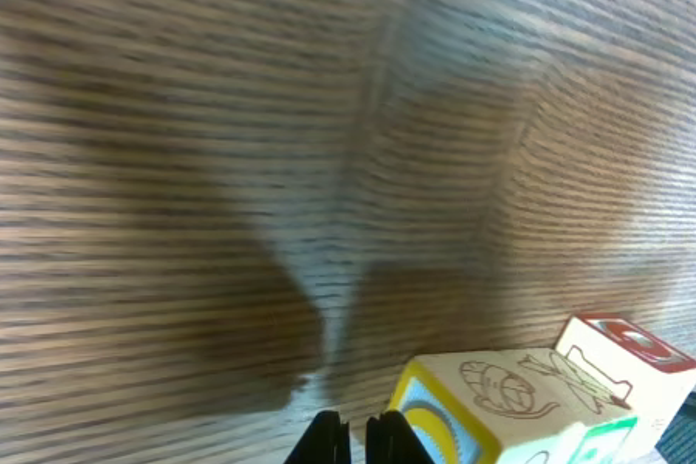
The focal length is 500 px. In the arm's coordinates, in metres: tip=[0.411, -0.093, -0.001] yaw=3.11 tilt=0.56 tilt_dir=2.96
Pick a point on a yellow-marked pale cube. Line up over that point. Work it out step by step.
Yellow-marked pale cube: at (522, 440)
Going straight down, the gripper lands at: (329, 390)
Offset right in the picture: about 0.028 m
Offset up in the picture: about -0.004 m
Picture right, in the arm's axes = (cos(yaw), sin(yaw)) = (cos(3.11), sin(3.11)) = (-1.000, 0.032)
Picture up, in the arm's axes = (-sin(yaw), cos(yaw)) = (-0.032, -1.000)
Move = offset right * picture right + offset up * picture up = 0.028 * (-1.000, 0.032) + (-0.004) * (-0.032, -1.000) = (-0.028, 0.005) m
New position = tip + move = (0.411, -0.093) + (-0.028, 0.005) = (0.383, -0.088) m
Length of the move = sqrt((-0.028)^2 + 0.005^2) = 0.028 m
Already lined up (within 0.02 m)? 0.028 >= 0.02, so no
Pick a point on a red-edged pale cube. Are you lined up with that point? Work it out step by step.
Red-edged pale cube: at (648, 373)
Going straight down, the gripper lands at: (329, 390)
Offset right in the picture: about 0.079 m
Offset up in the picture: about -0.013 m (as if seen from straight overhead; perspective puts the point's pixel above the landing spot)
Picture right, in the arm's axes = (cos(yaw), sin(yaw)) = (cos(3.11), sin(3.11)) = (-1.000, 0.032)
Picture up, in the arm's axes = (-sin(yaw), cos(yaw)) = (-0.032, -1.000)
Move = offset right * picture right + offset up * picture up = 0.079 * (-1.000, 0.032) + (-0.013) * (-0.032, -1.000) = (-0.079, 0.016) m
New position = tip + move = (0.411, -0.093) + (-0.079, 0.016) = (0.332, -0.077) m
Length of the move = sqrt((-0.079)^2 + 0.016^2) = 0.081 m
Lined up (within 0.02 m)? 0.081 >= 0.02, so no
